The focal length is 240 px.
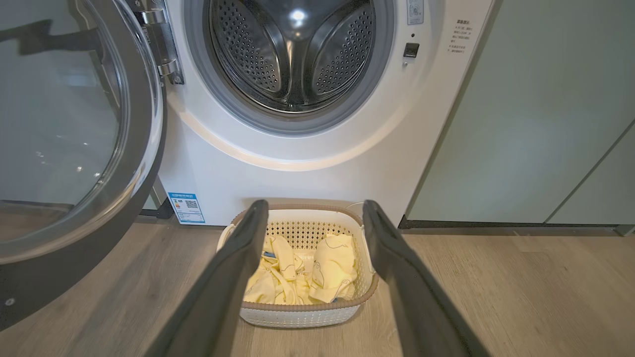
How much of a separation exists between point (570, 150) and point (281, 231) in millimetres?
681

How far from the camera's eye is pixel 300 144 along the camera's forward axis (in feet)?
1.701

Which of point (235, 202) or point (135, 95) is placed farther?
point (235, 202)

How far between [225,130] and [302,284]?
0.370 metres

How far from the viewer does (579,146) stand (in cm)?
51.0

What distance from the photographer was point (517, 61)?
396mm

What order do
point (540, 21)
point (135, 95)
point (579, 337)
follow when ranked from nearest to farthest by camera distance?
point (135, 95) < point (540, 21) < point (579, 337)

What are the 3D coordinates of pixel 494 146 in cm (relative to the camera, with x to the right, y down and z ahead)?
(37.4, -5.7, 50.4)

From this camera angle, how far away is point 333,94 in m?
0.469

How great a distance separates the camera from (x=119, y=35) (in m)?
0.249

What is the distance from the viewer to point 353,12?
1.237ft

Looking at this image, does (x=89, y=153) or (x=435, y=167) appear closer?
(x=89, y=153)

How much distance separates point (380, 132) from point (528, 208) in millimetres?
492

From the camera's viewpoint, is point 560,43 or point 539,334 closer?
point 560,43

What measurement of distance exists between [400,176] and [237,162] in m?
0.362

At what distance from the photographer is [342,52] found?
1.378ft

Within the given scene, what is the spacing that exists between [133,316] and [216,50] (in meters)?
0.574

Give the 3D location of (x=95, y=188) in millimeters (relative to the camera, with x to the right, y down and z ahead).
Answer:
(-281, 19, 298)

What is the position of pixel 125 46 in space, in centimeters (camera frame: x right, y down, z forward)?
(-21.2, -14.1, 25.7)

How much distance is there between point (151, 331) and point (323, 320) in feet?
1.182

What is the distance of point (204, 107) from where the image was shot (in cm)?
46.4

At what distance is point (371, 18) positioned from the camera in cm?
37.3

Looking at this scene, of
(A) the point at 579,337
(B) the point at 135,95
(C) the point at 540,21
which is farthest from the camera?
(A) the point at 579,337
